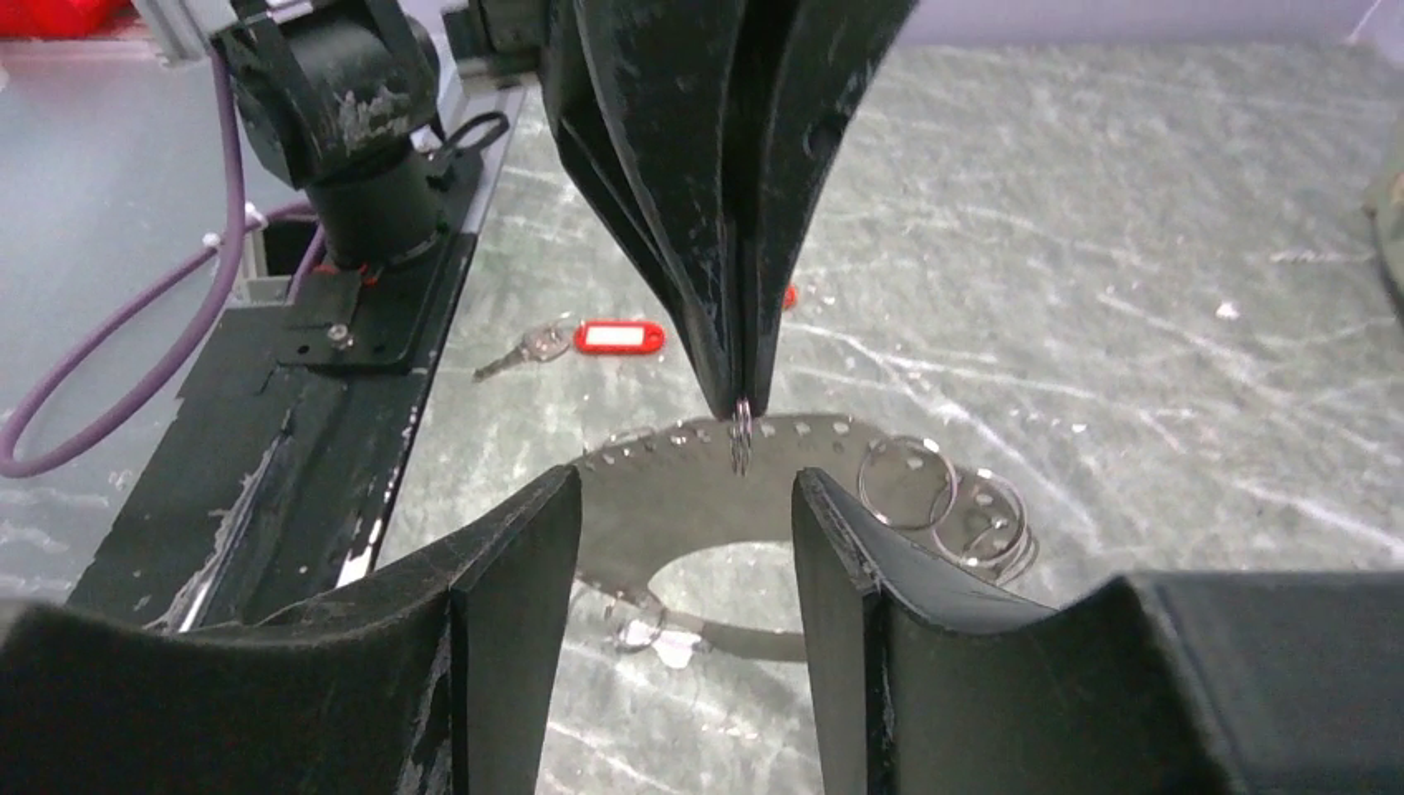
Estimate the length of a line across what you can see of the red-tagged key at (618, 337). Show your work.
Real size ≈ 4.8 cm
Edge pixels: (575, 337), (664, 337)
Apparent size = 664 - 575 = 89 px
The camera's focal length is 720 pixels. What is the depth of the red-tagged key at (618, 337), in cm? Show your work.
Depth = focal length * real size / apparent size = 720 * 4.8 / 89 = 38.8 cm
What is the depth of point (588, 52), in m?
0.10
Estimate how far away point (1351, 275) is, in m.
0.42
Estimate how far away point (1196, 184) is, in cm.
47.6
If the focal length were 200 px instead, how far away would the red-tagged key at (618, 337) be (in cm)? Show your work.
Depth = focal length * real size / apparent size = 200 * 4.8 / 89 = 10.8 cm
